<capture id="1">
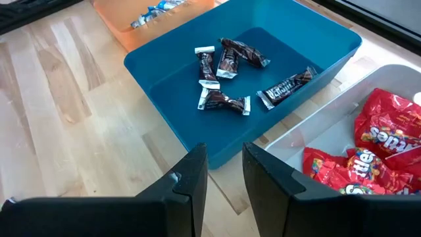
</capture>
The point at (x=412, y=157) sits 20.8 cm from the camera.
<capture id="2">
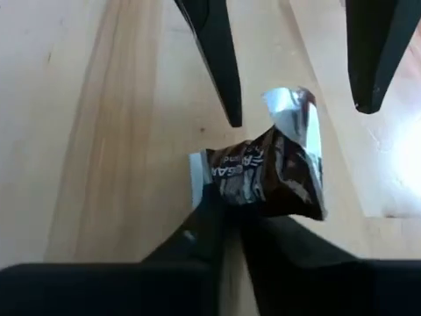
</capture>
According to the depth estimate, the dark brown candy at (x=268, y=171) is 7.5 cm from the camera.
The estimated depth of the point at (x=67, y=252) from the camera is 8.8 cm.
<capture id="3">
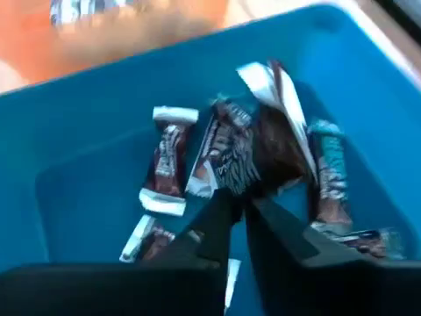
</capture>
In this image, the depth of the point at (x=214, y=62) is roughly 19.9 cm.
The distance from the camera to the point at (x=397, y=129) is 18.6 cm.
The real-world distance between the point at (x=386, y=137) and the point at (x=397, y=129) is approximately 1.2 cm.
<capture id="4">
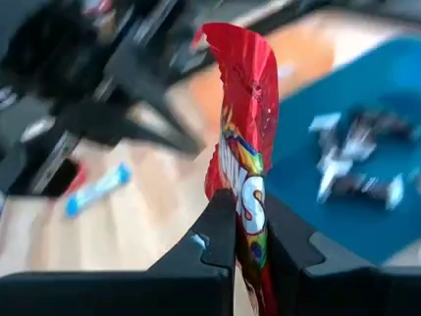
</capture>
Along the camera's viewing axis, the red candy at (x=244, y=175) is 8.7 cm out.
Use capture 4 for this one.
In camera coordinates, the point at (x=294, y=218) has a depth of 8.3 cm.
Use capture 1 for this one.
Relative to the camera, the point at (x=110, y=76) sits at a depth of 35.9 cm.
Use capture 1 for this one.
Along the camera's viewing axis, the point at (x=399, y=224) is 3.6 cm out.
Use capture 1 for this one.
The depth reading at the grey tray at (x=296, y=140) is 22.2 cm.
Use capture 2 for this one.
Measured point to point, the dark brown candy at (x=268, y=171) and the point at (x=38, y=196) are 7.6 cm apart.
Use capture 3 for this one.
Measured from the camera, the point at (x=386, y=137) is 19.6 cm away.
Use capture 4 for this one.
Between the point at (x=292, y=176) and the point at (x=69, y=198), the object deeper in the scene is the point at (x=69, y=198).
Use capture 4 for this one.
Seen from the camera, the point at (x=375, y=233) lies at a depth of 27.6 cm.
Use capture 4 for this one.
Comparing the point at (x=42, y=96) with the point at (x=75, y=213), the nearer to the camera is the point at (x=42, y=96).
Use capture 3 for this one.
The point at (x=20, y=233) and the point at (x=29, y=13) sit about 21.9 cm from each other.
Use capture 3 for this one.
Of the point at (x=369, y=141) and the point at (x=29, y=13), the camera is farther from the point at (x=29, y=13).
